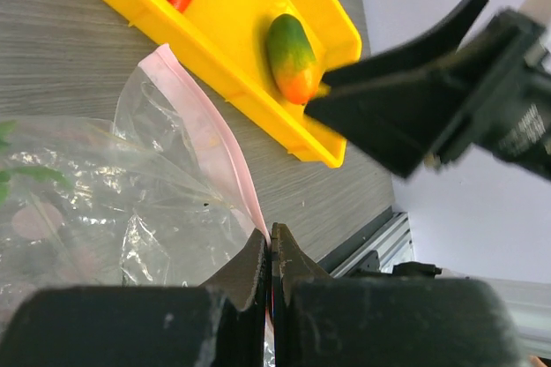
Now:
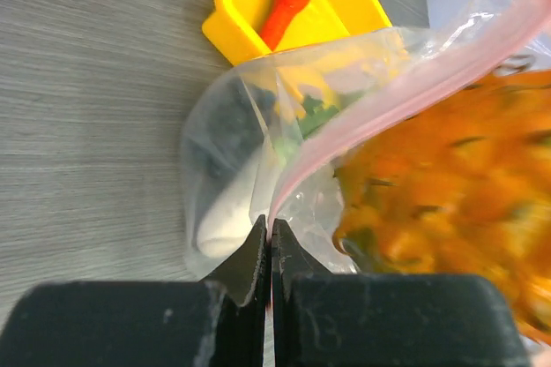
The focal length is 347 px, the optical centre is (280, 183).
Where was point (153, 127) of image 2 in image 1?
[37, 108]
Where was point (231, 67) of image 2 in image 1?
[127, 24]
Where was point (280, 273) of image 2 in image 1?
on the gripper
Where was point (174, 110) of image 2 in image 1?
[62, 84]
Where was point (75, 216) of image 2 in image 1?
out of view
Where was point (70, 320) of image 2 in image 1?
on the gripper
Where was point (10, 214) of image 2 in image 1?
out of view
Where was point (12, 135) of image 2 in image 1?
out of view
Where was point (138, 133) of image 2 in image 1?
[18, 118]
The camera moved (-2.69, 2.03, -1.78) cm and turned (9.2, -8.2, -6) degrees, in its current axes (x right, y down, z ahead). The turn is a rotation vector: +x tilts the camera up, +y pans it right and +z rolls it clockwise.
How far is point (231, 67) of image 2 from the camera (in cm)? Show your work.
In image 1: (127, 24)
Lens distortion: small
Corrected for the turn = (127, 24) rotated by (-9.2, 8.2, 6) degrees = (203, 82)
Disparity in x = 203 - 231 = -28 px
Pixels from centre = 203 - 280 = -77 px
Depth = (focal length * move right - pixels from centre * move ahead) / disparity = (347 * (-2.69) - (-77) * (-1.78)) / (-28) = (-933.43 - 137.06) / (-28) = -1070.49 / (-28) = 38.2 cm
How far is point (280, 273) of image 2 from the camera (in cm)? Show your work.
In image 1: it moves with the camera, so can't triangulate
Depth ~ 8.8 cm
